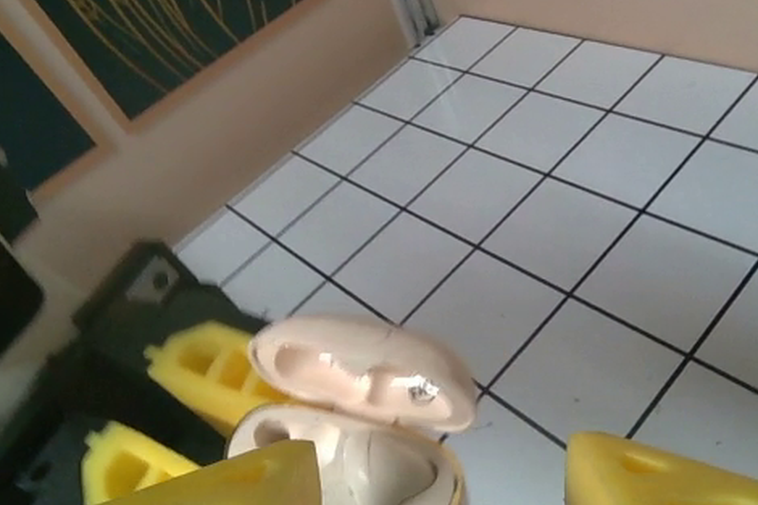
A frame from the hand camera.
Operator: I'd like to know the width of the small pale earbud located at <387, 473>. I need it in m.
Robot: About 0.014 m
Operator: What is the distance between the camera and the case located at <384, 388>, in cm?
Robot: About 13.9 cm
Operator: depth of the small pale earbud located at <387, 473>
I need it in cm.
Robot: About 12.6 cm
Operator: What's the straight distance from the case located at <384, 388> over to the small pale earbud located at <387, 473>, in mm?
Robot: About 19 mm
